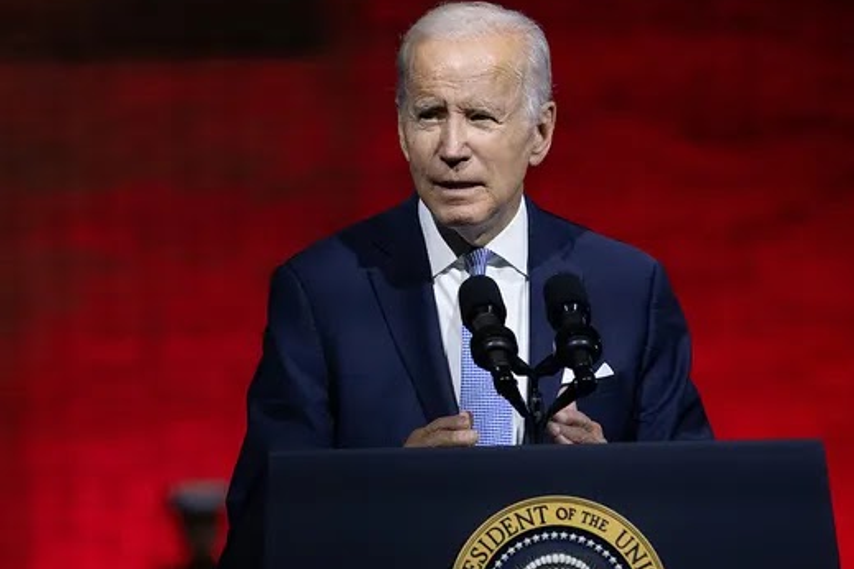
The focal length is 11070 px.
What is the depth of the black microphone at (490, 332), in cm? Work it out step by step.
Edges: (470, 275), (519, 405)
Physical size across the view ≈ 14.1 cm
Size in pixels = sqrt((519 - 470)^2 + (405 - 275)^2) = 139 px
Depth = focal length * physical size / size in pixels = 11070 * 14.1 / 139 = 1122.9 cm
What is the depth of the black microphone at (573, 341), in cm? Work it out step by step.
Edges: (563, 272), (588, 395)
Physical size across the view ≈ 12.7 cm
Size in pixels = sqrt((588 - 563)^2 + (395 - 272)^2) = 126 px
Depth = focal length * physical size / size in pixels = 11070 * 12.7 / 126 = 1115.8 cm
